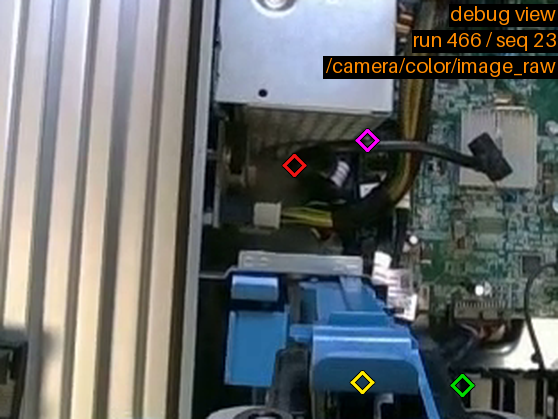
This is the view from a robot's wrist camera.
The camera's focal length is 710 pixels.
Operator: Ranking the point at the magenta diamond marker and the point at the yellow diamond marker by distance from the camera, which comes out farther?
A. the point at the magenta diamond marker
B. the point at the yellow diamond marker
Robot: A
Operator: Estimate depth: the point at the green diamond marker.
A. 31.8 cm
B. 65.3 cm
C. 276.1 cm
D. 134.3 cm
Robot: A
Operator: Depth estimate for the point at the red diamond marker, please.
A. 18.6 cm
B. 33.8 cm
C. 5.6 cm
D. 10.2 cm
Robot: B
